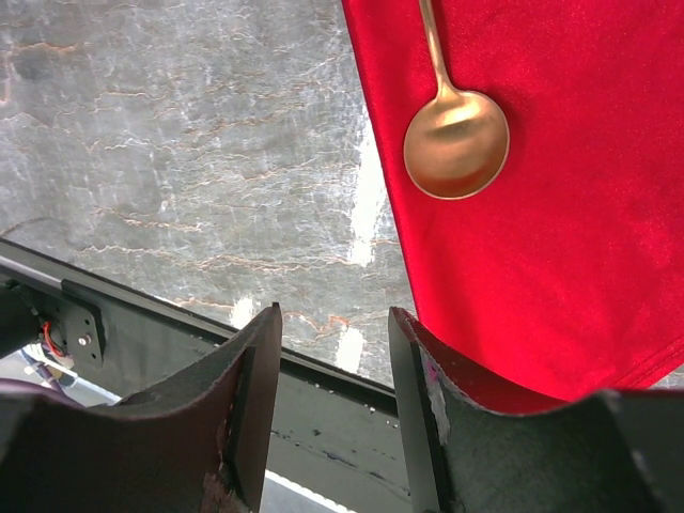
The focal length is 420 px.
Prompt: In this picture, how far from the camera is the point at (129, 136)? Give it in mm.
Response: ~291 mm.

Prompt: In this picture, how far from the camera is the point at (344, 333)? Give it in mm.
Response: ~281 mm.

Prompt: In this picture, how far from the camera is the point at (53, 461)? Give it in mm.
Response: ~36 mm.

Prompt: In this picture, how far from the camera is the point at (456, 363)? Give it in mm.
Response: ~93 mm.

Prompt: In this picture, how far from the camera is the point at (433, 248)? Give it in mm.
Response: ~229 mm.

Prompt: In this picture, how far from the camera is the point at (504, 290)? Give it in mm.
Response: ~224 mm.

